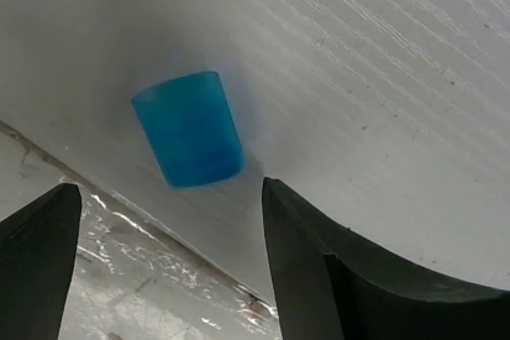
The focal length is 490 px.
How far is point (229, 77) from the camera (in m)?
0.144
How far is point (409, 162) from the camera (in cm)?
14.5
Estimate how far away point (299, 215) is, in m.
0.111
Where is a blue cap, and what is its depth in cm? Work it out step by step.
Pixel: (183, 113)
Edge pixels: (172, 79), (207, 183)
Apparent size = sqrt((207 - 172)^2 + (183 - 79)^2) = 110 px
Real size ≈ 3.3 cm
Depth = focal length * real size / apparent size = 490 * 3.3 / 110 = 14.7 cm
